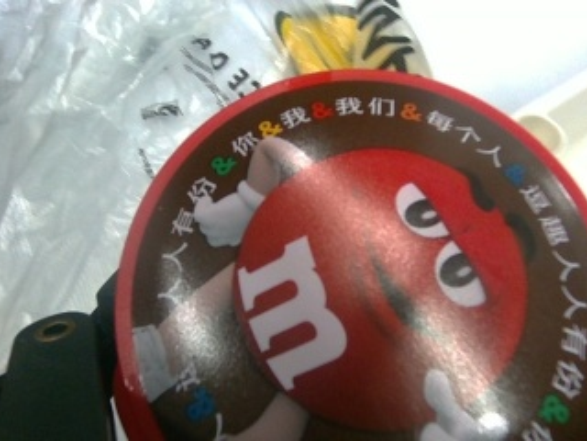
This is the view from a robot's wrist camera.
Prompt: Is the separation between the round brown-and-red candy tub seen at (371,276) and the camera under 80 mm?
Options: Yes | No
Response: Yes

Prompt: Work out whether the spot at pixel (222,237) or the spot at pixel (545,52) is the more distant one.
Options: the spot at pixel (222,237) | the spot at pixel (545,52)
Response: the spot at pixel (545,52)

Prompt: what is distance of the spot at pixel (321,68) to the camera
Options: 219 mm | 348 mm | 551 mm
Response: 219 mm

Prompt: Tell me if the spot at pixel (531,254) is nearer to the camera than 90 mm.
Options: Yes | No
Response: Yes

